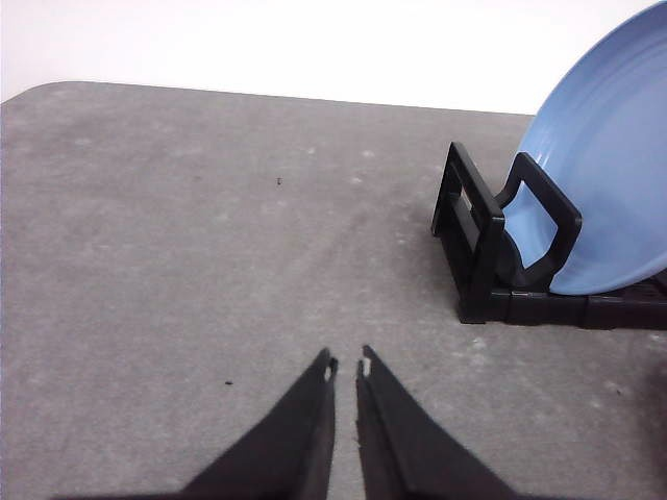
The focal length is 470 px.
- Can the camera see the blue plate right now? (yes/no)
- Yes.
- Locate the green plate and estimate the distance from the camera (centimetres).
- I don't see a green plate.
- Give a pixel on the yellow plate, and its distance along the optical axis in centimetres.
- I don't see any yellow plate in this image.
